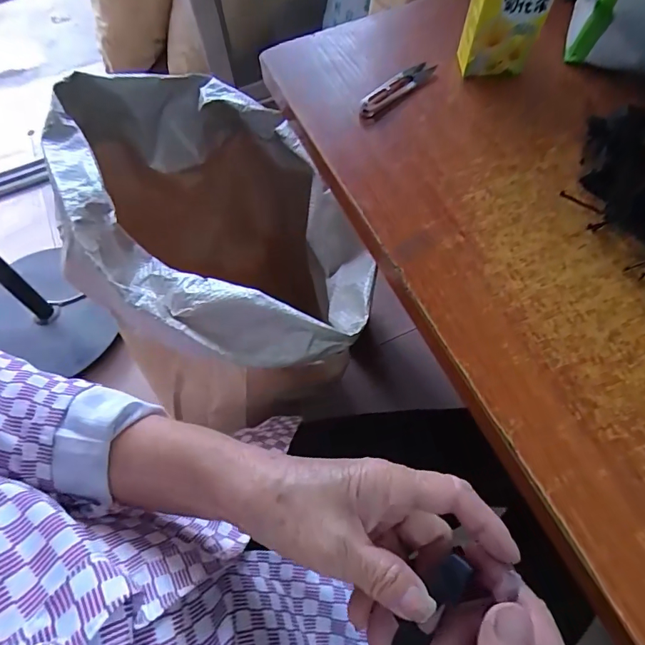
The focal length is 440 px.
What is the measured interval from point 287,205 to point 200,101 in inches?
7.19

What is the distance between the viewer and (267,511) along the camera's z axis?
8.70 inches

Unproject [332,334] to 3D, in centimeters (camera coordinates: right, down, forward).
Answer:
(0.8, 1.0, 38.7)

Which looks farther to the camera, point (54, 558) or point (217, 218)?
point (217, 218)

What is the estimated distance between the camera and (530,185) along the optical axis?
401mm

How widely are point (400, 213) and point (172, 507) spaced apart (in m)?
0.284

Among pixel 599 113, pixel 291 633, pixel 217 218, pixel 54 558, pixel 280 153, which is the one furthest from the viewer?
pixel 217 218

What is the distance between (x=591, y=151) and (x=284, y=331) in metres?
0.327

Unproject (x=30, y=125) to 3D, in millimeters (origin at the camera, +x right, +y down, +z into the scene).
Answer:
(-844, -568, 1268)

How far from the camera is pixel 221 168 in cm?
56.4

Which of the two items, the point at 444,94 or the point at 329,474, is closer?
the point at 329,474

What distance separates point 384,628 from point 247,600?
0.289 ft

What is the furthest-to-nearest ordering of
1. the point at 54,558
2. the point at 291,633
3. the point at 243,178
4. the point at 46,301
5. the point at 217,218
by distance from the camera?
1. the point at 46,301
2. the point at 217,218
3. the point at 243,178
4. the point at 291,633
5. the point at 54,558

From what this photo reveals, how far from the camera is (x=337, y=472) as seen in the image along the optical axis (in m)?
0.230

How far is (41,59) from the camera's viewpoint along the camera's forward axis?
145.0 cm

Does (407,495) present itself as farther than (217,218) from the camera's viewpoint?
No

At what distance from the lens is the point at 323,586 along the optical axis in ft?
1.039

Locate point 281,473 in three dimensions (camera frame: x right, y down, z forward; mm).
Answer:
(-22, 80, 232)

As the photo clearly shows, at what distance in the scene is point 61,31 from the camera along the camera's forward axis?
1.490 m

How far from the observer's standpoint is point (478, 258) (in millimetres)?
366

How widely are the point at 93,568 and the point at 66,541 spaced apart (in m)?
0.019

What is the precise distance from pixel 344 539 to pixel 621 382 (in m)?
0.239

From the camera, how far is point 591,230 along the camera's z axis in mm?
369
